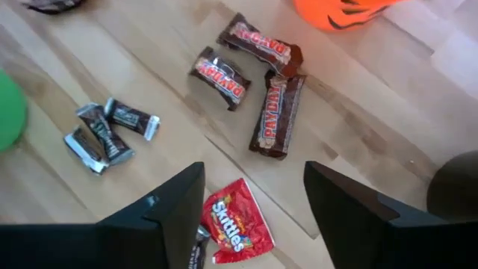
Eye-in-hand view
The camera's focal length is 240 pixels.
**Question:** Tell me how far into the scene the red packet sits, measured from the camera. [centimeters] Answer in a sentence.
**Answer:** From the viewpoint of this photo, the red packet is 26.7 cm away.

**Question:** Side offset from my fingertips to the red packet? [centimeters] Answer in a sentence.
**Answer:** The lateral offset of the red packet from the gripper fingertips is 1.6 cm left.

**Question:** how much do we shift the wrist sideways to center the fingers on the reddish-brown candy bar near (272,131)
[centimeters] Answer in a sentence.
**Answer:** The off-center distance of the reddish-brown candy bar near (272,131) from the gripper centerline is 2.6 cm right.

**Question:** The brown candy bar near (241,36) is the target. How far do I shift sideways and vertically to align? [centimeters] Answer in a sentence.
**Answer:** In the plane at right angles to the fingers, the tool must move to align with the brown candy bar near (241,36) by 0.7 cm left and 6.1 cm up.

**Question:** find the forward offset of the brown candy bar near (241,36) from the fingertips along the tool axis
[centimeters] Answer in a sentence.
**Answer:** Only counting the approach direction, the brown candy bar near (241,36) is forward of the fingertip plane by 18.6 cm.

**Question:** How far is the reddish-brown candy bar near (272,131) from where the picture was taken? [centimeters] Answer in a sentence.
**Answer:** The camera sees the reddish-brown candy bar near (272,131) at a depth of 25.9 cm.

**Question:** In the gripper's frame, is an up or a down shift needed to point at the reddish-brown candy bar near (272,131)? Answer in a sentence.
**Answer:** To aim directly at the reddish-brown candy bar near (272,131), the end effector must shift, in its own frame, down.

